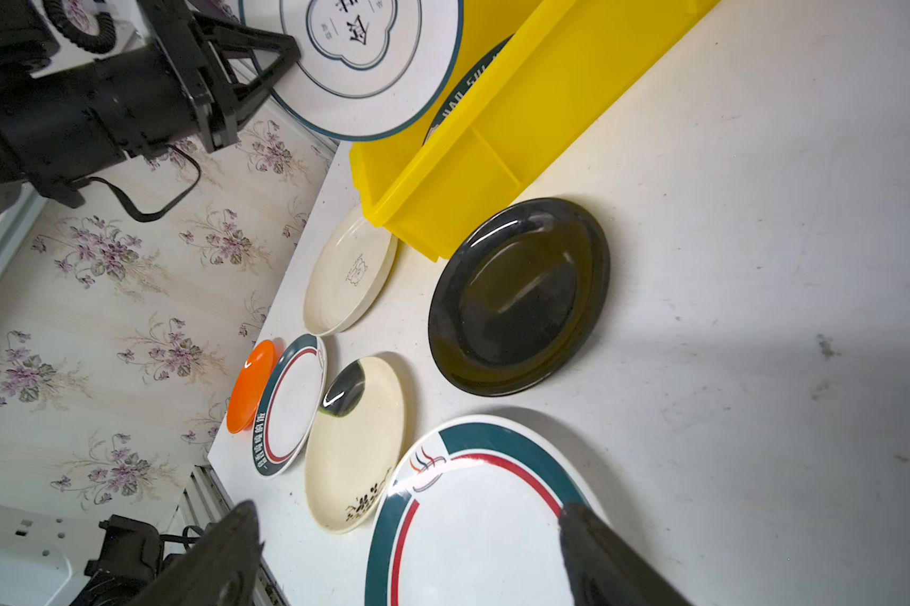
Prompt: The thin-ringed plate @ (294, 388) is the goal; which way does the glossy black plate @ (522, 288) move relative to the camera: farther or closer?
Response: farther

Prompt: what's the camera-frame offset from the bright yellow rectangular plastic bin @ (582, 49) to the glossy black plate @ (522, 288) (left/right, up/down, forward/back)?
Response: 32 millimeters left / 153 millimeters down / 29 millimeters forward

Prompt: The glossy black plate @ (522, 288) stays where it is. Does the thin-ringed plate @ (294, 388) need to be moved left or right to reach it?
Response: right

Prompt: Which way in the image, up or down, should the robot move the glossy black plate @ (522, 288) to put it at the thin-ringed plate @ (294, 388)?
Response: down

